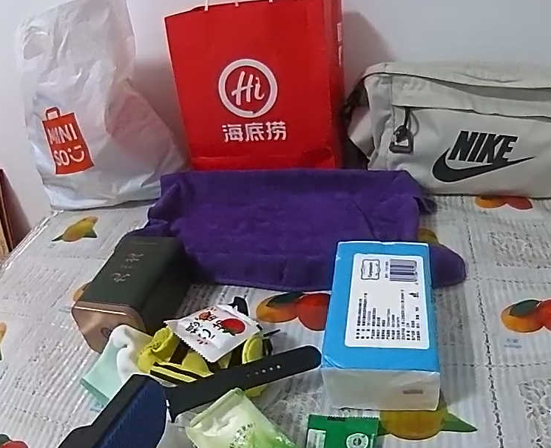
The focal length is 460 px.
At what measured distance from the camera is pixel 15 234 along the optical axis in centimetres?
102.3

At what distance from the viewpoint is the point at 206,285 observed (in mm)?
509

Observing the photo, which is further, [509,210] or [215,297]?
[509,210]

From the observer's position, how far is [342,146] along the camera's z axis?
67.5 centimetres

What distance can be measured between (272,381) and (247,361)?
4.0cm

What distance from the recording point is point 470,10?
23.76 inches

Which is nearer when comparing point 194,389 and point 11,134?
point 194,389

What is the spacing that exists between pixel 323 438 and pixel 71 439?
27.5cm

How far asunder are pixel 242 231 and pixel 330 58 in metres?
0.261

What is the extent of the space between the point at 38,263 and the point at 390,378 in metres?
0.525

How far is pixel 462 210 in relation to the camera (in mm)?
574

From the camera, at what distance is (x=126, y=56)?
1.977 ft

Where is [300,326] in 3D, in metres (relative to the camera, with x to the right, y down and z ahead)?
(0.023, 0.099, 0.435)

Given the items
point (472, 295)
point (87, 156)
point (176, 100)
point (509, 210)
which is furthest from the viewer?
point (176, 100)

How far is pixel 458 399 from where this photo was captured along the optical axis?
33.1 centimetres

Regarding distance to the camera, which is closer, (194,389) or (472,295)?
(194,389)

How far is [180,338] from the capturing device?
382 millimetres

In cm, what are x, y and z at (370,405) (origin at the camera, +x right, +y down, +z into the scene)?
(7.2, 14.4, 33.4)

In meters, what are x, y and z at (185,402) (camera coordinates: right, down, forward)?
(-0.075, 0.138, 0.336)

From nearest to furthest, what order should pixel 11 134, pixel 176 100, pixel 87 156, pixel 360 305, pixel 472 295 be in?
pixel 360 305 → pixel 472 295 → pixel 87 156 → pixel 176 100 → pixel 11 134

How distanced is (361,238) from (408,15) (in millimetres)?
369

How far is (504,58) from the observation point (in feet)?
2.058

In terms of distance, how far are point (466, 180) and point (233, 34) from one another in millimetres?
376
